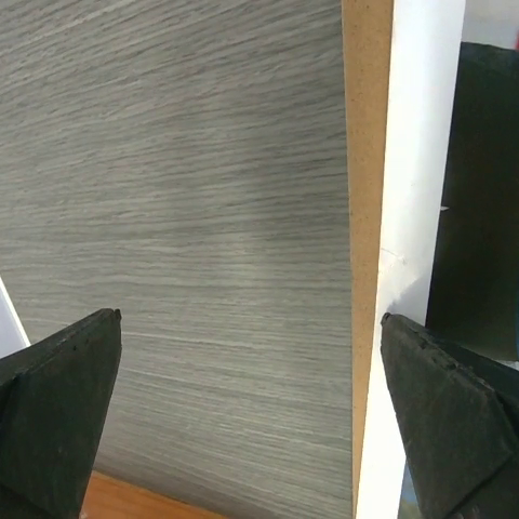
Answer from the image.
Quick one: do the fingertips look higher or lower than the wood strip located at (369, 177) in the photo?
lower

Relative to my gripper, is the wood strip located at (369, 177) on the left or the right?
right

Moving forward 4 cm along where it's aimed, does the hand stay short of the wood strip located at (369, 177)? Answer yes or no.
no

